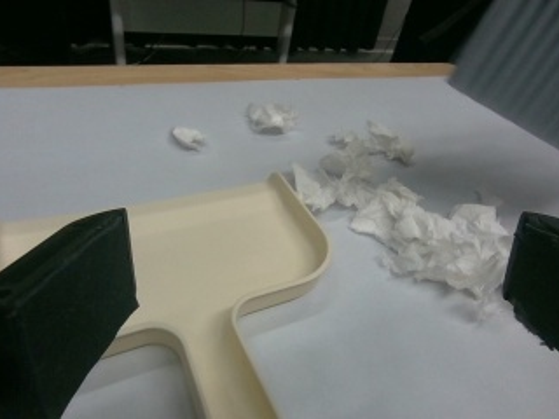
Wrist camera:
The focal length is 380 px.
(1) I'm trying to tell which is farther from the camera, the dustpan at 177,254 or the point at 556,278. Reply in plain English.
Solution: Of the dustpan at 177,254 and the point at 556,278, the more distant from the viewpoint is the dustpan at 177,254.
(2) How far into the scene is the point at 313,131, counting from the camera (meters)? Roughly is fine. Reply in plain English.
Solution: The camera is separated from the point at 313,131 by 0.36 m.
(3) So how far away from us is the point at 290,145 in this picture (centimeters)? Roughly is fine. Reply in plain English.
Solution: The point at 290,145 lies at roughly 33 cm from the camera.
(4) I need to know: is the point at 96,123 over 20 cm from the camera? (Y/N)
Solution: Y
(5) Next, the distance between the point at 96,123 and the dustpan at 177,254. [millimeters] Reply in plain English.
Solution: The 3D distance between the point at 96,123 and the dustpan at 177,254 comes to 160 mm.
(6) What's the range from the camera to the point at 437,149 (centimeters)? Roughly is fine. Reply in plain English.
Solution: The distance between the lens and the point at 437,149 is 38 cm.
